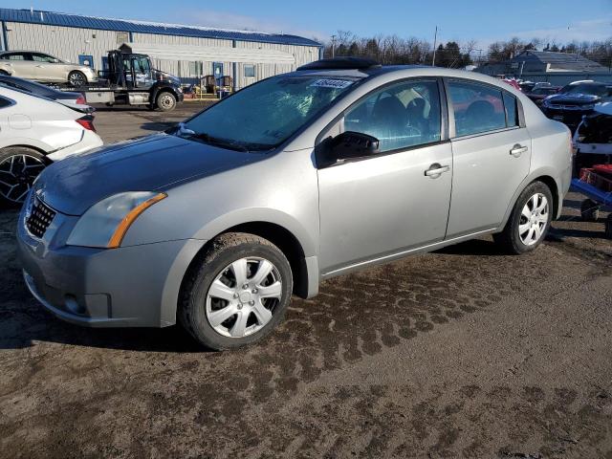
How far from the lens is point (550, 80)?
169 ft

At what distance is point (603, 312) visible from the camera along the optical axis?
370 cm

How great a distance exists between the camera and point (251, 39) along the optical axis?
148 feet

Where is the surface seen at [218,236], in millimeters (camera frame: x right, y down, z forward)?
(-503, 41, 2859)

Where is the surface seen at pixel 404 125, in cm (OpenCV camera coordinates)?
(72, -76, 363)

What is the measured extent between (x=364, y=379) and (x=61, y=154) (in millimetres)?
4609

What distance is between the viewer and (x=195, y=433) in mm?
2348

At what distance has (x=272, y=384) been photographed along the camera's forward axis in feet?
8.94

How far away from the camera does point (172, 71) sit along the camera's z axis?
3894 centimetres

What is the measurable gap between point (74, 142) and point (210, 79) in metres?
32.8

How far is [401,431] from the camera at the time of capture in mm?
2404

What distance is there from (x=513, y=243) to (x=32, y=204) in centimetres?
392

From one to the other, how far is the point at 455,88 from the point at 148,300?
2.85 m

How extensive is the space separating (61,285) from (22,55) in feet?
80.2

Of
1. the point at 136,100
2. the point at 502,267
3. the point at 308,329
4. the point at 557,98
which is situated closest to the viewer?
the point at 308,329

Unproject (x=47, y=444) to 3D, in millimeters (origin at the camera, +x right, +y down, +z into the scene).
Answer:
(-1175, 975, 2260)

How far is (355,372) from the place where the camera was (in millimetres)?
2857

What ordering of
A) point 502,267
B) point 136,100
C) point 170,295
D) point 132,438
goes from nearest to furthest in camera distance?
point 132,438 → point 170,295 → point 502,267 → point 136,100

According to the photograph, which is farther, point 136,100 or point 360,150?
point 136,100

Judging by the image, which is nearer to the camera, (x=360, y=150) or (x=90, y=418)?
(x=90, y=418)

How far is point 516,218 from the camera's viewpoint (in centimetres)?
447

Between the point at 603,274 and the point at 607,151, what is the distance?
3463 mm

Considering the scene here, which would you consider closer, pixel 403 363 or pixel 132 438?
pixel 132 438
